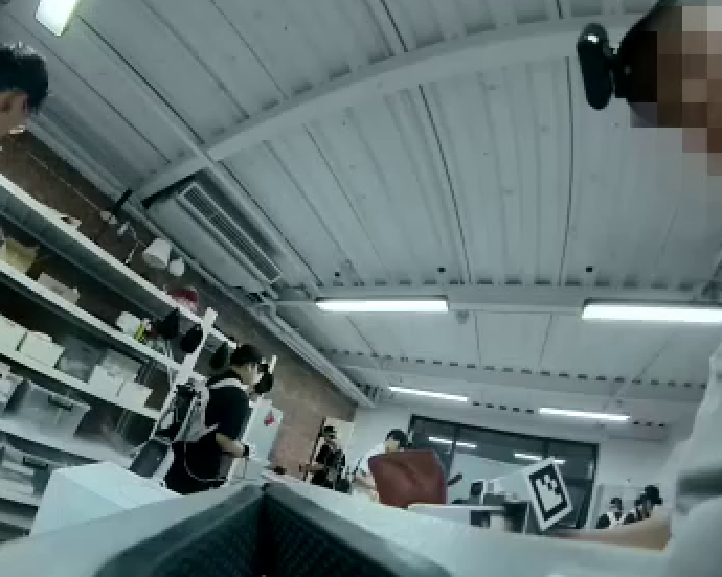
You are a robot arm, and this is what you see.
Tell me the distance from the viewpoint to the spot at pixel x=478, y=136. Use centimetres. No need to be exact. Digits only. 180
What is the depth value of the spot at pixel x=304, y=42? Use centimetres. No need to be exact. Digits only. 144
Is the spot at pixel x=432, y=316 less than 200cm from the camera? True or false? false
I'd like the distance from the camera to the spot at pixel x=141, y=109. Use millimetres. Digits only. 1784
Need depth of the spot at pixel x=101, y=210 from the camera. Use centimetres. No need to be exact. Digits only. 206
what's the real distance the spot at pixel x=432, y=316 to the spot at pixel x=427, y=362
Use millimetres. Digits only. 1368
